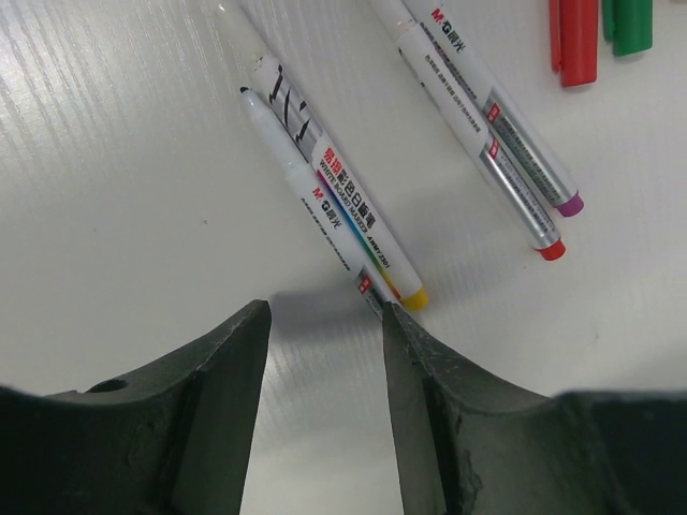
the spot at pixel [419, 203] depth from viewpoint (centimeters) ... 15
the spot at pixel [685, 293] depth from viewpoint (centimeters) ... 18
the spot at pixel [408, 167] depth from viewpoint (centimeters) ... 15
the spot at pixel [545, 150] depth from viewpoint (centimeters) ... 15
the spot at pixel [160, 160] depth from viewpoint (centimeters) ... 14
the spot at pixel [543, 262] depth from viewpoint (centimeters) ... 17
